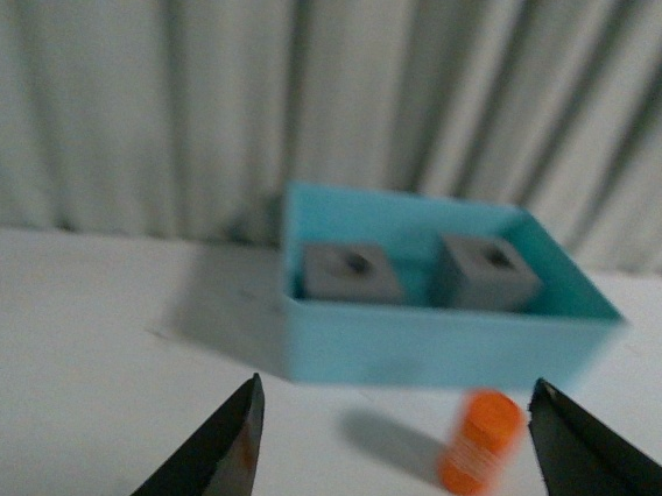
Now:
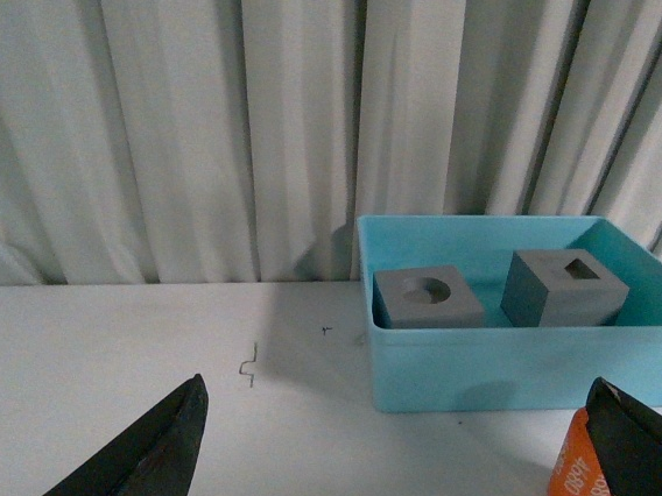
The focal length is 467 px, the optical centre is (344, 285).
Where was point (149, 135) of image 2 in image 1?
[67, 70]
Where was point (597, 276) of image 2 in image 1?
[513, 266]
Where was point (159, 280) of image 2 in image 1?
[71, 228]
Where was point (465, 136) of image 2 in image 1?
[404, 114]
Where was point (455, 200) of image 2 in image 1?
[389, 177]
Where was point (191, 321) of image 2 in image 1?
[106, 276]
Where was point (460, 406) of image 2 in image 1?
[369, 381]
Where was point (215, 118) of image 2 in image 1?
[142, 61]
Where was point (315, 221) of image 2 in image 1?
[245, 184]
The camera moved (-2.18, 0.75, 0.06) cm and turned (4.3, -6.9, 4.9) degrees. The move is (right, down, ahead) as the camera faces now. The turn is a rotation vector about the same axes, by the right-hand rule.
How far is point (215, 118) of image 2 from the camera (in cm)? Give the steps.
Match in image 1: (142, 61)
Lens distortion: small
With the camera's turn undone = (142, 61) rotated by (-4.3, 6.9, -4.9) degrees = (195, 126)
Disparity in x = 195 - 215 = -20 px
Pixels from centre = 195 - 344 = -149 px
Depth = (focal length * move right - pixels from centre * move ahead) / disparity = (467 * (-2.18) - (-149) * 0.06) / (-20) = (-1018.06 - (-8.94)) / (-20) = -1009.12 / (-20) = 50.5 cm
